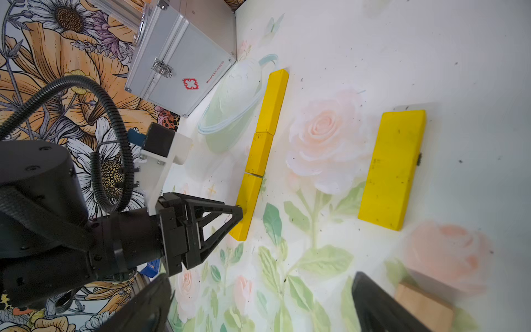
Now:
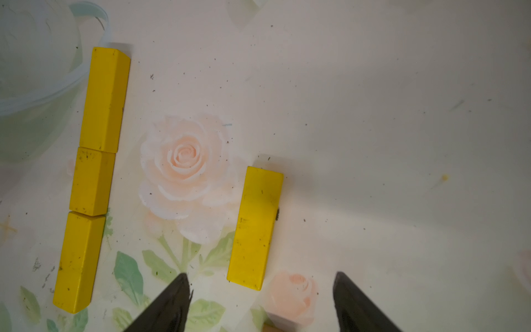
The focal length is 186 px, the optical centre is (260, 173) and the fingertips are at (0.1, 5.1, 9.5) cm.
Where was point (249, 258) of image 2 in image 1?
[384, 196]
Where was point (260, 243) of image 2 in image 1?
[397, 181]
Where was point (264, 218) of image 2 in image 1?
[402, 156]
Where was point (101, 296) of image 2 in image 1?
[253, 236]
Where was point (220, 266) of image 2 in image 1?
[350, 214]
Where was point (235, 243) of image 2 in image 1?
[368, 184]
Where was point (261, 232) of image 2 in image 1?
[398, 169]
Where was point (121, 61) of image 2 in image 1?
[284, 76]
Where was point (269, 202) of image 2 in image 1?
[408, 140]
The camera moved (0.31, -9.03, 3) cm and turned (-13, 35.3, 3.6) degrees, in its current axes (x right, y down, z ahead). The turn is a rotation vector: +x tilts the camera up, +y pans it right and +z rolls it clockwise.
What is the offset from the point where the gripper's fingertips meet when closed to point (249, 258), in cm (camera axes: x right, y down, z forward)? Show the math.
Match in image 1: (384, 196)
Lens distortion: small
Without the rotation = (384, 196) rotated by (13, -35.3, -3.6) degrees = (254, 149)
Disparity in y = 149 - 258 = -109 px
Pixels from centre = 149 - 173 = -24 px
Depth = (focal length × move down - pixels from centre × move ahead) / disparity = (186 × (-9.03) - (-24) × 3) / (-109) = (-1679.58 - (-72)) / (-109) = -1607.58 / (-109) = 14.7 cm
Right of the camera ≈ -0.9 cm
Down from the camera ≈ 6.3 cm
From the fingertips = (right, down, depth) - fingertips = (-0.9, 6.3, 14.7) - (0.1, 5.1, 9.5) = (-1.0, 1.2, 5.2) cm
Between the fingers? no
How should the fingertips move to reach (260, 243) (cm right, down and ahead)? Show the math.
Match in image 1: (397, 181)
Lens distortion: small
Without the rotation = (397, 181) rotated by (13, -35.3, -3.6) degrees = (263, 136)
Disparity in y = 136 - 243 = -107 px
Pixels from centre = 136 - 173 = -37 px
Depth = (focal length × move down - pixels from centre × move ahead) / disparity = (186 × (-9.03) - (-37) × 3) / (-107) = (-1679.58 - (-111)) / (-107) = -1568.58 / (-107) = 14.7 cm
Right of the camera ≈ 0.0 cm
Down from the camera ≈ 5.2 cm
From the fingertips = (right, down, depth) - fingertips = (0.0, 5.2, 14.7) - (0.1, 5.1, 9.5) = (-0.1, 0.1, 5.2) cm
Between the fingers? no
